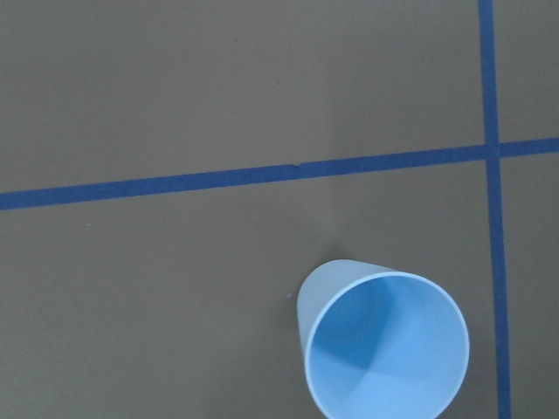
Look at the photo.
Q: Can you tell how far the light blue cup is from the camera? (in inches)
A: ~9.5 inches
